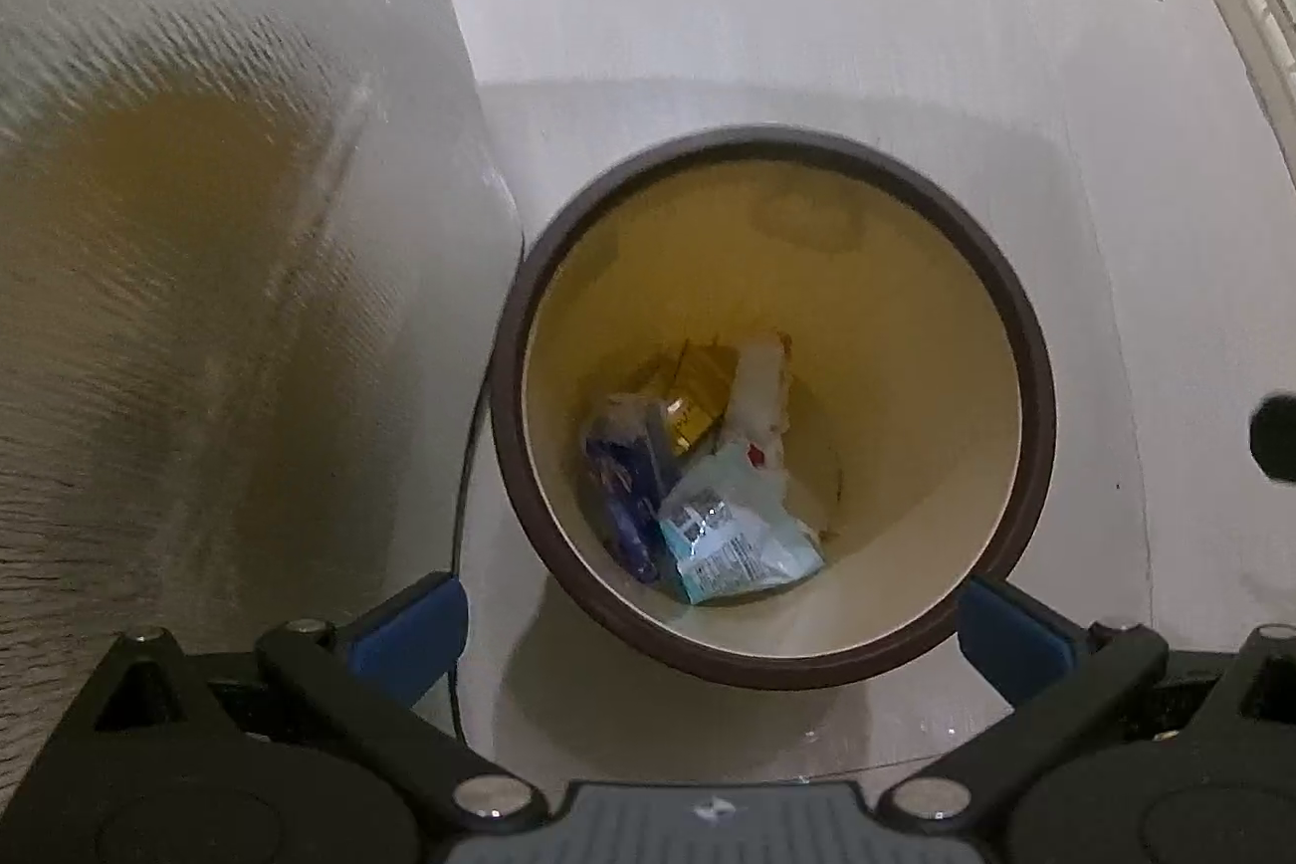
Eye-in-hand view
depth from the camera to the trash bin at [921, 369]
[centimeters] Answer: about 42 centimeters
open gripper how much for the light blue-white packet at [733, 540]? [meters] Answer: about 0.08 meters
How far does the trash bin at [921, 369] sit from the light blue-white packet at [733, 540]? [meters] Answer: about 0.16 meters
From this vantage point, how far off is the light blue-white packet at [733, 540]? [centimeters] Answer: about 47 centimeters
